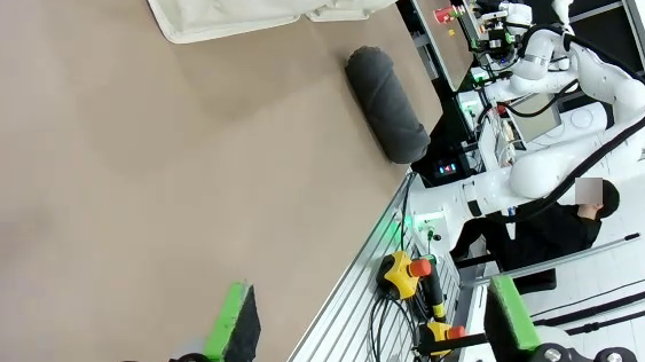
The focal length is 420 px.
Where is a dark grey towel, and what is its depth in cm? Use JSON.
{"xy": [403, 139], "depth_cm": 69.2}
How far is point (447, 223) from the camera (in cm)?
108.6
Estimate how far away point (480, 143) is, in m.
2.208
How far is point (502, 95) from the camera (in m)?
2.015
